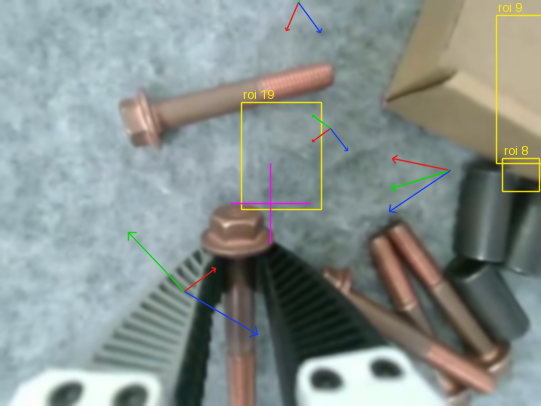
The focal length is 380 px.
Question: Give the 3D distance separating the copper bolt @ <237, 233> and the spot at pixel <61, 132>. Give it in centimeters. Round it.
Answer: around 7 cm

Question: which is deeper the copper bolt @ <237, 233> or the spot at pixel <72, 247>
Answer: the spot at pixel <72, 247>

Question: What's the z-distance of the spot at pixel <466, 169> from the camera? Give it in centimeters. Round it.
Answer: around 15 cm

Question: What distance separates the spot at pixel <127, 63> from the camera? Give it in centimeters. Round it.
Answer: around 13 cm

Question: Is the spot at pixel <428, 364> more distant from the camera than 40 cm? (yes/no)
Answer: no

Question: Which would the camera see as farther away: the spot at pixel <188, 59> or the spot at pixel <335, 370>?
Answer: the spot at pixel <188, 59>

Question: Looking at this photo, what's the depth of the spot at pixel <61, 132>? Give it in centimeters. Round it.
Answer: around 13 cm

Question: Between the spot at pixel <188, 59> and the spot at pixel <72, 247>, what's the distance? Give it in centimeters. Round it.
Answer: around 8 cm

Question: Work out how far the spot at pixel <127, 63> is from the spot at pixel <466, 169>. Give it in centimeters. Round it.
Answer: around 13 cm

